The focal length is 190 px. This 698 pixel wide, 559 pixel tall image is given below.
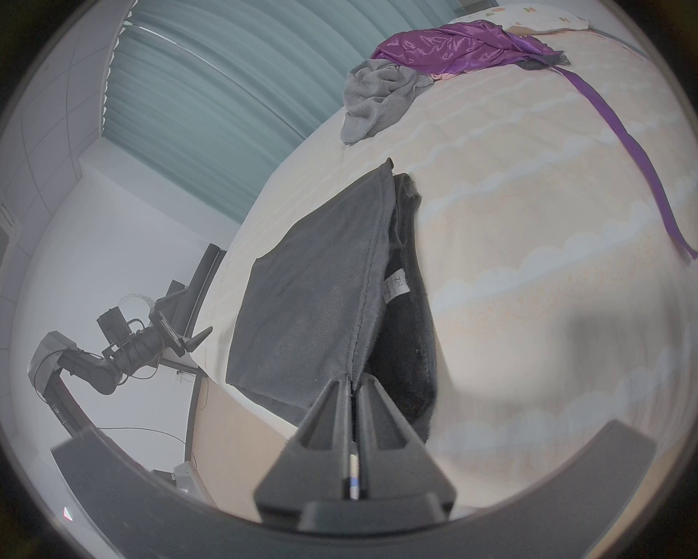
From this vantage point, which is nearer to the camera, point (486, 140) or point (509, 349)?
point (509, 349)

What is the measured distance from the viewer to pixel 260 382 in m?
0.17

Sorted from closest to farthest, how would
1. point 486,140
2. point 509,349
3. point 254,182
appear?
point 509,349
point 486,140
point 254,182

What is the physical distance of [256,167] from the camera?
64.95 inches

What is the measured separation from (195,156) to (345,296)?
251.2 cm

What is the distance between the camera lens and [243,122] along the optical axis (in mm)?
1221

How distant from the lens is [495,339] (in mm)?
76

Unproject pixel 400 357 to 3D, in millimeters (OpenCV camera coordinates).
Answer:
(31, 45, 103)

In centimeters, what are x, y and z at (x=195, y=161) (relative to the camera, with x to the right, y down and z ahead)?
(-171.2, -131.3, 151.5)

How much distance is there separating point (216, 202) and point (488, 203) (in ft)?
9.27

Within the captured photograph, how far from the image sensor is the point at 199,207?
2.00m

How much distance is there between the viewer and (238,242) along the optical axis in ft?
2.65

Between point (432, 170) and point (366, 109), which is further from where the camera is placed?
point (366, 109)

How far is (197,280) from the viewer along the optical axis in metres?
1.90

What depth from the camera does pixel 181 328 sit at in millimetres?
1681

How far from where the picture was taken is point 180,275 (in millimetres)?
2002

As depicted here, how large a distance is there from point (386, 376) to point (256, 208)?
1.04 m

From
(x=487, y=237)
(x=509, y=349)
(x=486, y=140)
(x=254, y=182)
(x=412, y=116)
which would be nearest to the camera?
(x=509, y=349)

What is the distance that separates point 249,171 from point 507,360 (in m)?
2.30

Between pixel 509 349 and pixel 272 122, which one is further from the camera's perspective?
pixel 272 122

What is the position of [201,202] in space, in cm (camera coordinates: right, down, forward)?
(-197.0, -103.8, 201.8)

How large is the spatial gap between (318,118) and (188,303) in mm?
2335

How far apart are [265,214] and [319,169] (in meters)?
0.31
